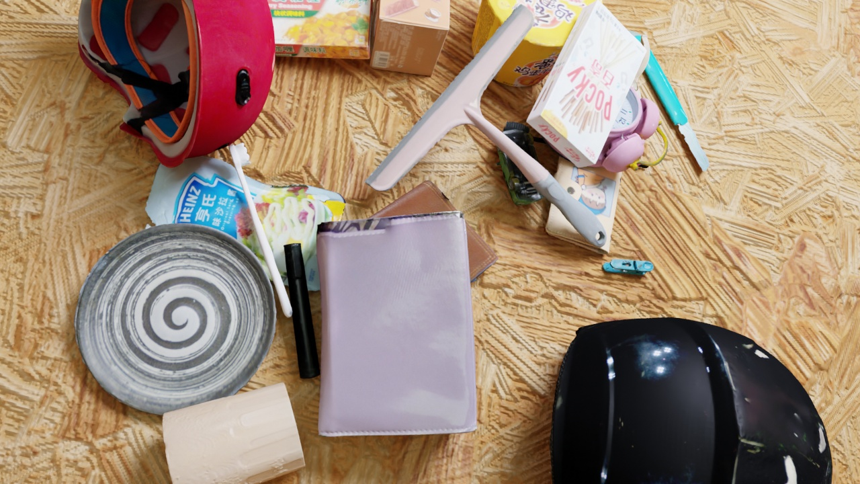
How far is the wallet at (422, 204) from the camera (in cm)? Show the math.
Edges: (399, 197), (496, 260)
Physical size ≈ 12.4 cm
Size in pixels = √((496 - 399)² + (260 - 197)²) = 116 px
Focal length ≈ 620 px
Depth = focal length × physical size / size in pixels = 620 × 12.4 / 116 = 66.3 cm
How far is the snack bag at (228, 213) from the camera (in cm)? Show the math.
Edges: (151, 186), (316, 241)
Physical size ≈ 17.5 cm
Size in pixels = √((316 - 151)² + (241 - 186)²) = 174 px
Depth = focal length × physical size / size in pixels = 620 × 17.5 / 174 = 62.4 cm
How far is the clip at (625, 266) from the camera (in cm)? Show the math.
Edges: (602, 265), (653, 268)
Physical size ≈ 5.9 cm
Size in pixels = √((653 - 602)² + (268 - 265)²) = 51 px
Depth = focal length × physical size / size in pixels = 620 × 5.9 / 51 = 71.7 cm
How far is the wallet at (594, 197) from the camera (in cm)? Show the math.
Edges: (594, 167), (580, 246)
Physical size ≈ 9.4 cm
Size in pixels = √((594 - 580)² + (246 - 167)²) = 80 px
Depth = focal length × physical size / size in pixels = 620 × 9.4 / 80 = 72.8 cm
